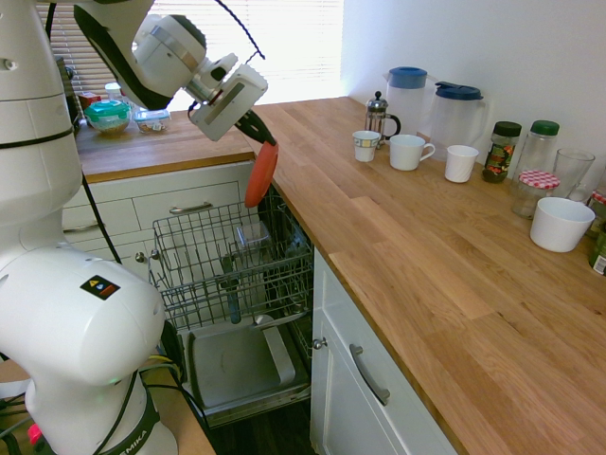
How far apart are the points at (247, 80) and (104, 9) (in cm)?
32.3
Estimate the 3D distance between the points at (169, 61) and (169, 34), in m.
0.044
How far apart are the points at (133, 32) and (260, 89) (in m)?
0.296
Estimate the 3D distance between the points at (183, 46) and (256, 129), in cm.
24.1
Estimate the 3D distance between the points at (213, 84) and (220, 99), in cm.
4.6
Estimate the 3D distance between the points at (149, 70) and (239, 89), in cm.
19.1
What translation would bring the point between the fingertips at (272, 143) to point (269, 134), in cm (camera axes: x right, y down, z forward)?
-0.6, -2.0, -1.1
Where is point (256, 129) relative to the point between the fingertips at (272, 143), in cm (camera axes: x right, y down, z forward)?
-3.5, -2.6, -3.2
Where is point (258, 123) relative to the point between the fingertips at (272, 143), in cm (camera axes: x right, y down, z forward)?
-3.0, -3.7, -3.7
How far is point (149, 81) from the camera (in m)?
0.650
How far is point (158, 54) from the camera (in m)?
0.655
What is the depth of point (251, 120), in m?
0.844
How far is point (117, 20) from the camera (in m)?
0.491
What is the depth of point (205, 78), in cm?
76.4
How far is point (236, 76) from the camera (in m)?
0.761
